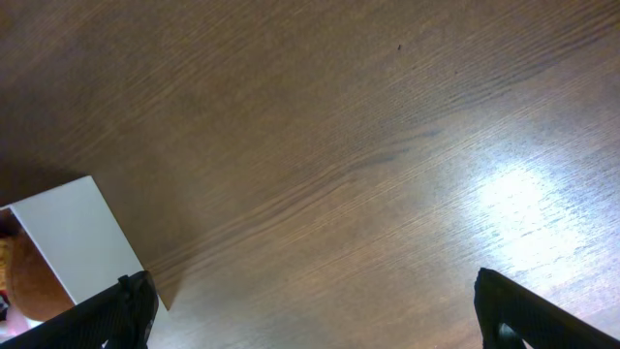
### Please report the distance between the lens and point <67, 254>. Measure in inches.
10.9 in.

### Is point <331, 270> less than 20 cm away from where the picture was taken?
No.

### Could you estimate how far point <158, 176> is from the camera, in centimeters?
34.2 cm.

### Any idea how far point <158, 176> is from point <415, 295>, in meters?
0.321 m.

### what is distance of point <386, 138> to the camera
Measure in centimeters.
32.0 cm.

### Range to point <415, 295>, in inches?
14.4 in.

